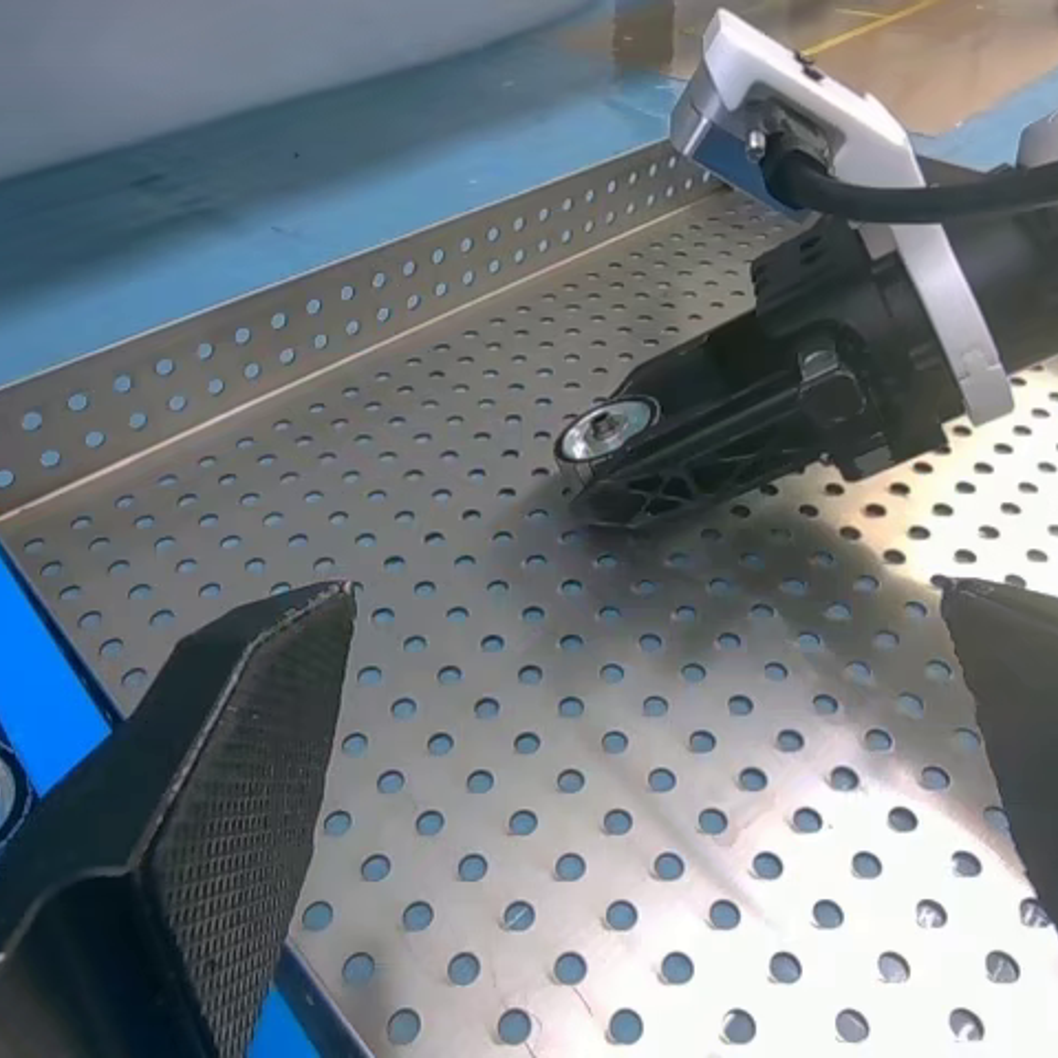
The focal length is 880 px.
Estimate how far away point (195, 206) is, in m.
0.454
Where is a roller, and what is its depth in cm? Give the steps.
Location: (609, 426)
Edges: (559, 460), (651, 399)
Apparent size = √((651 − 559)² + (460 − 399)²) = 110 px
True size ≈ 3.3 cm
Distance from the camera = focal length × true size ÷ apparent size = 880 × 3.3 ÷ 110 = 26.4 cm
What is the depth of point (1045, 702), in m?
0.083
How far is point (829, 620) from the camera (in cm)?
23.4
